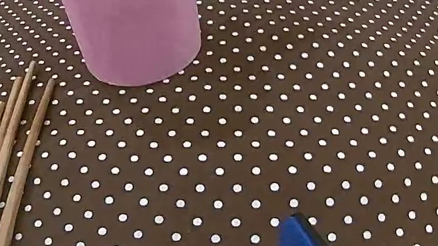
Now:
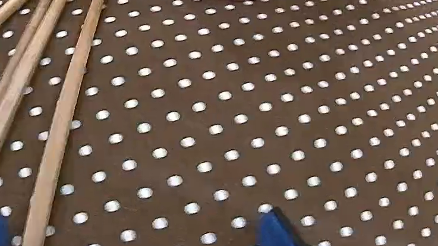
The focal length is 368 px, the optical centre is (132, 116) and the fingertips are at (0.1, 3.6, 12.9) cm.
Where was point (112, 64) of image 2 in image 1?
[59, 171]
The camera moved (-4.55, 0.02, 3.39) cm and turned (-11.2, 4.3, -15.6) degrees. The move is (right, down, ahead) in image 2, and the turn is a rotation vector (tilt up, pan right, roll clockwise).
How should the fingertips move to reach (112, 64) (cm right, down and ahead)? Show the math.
In image 1: (59, 171)
Lens distortion: small
Corrected for the turn = (59, 171) rotated by (11.2, -4.3, 15.6) degrees = (28, 74)
Shift in x = 28 - 112 = -84 px
Pixels from centre = 28 - 132 = -104 px
Depth = (focal length * move right - pixels from centre * move ahead) / shift = (368 * (-4.55) - (-104) * 3.39) / (-84) = (-1674.4 - (-352.56)) / (-84) = -1321.84 / (-84) = 15.7 cm
Right of the camera = (x - centre x) * depth / focal length = (112 - 132) * 15.7 / 368 = -0.9 cm
Down from the camera = (y - centre y) * depth / focal length = (64 - 116) * 15.7 / 368 = -2.2 cm
Offset = (right, down, depth) - fingertips = (-0.9, -2.2, 15.7) - (0.1, 3.6, 12.9) = (-1.0, -5.8, 2.8) cm
If I closed now, would that point be between the fingertips? no
